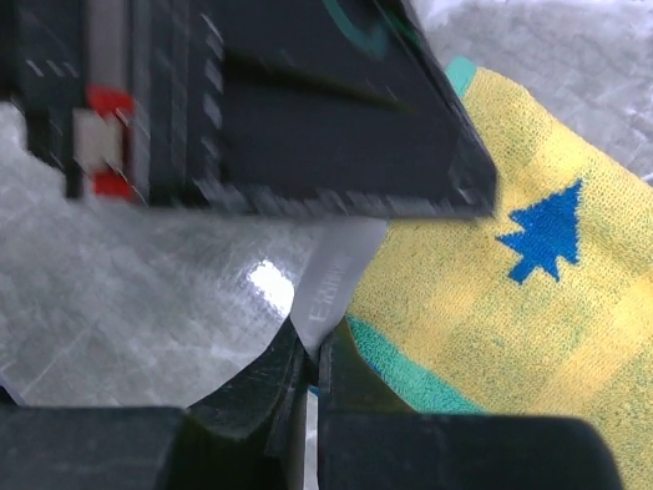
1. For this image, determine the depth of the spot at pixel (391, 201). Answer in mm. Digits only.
98
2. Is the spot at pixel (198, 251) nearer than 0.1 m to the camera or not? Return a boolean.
false
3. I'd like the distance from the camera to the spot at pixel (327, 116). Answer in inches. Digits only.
3.5
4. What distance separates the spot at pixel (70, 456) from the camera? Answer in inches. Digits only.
1.3
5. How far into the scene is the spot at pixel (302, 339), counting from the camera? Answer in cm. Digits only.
11.6
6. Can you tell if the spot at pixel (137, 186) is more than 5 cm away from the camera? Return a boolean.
true
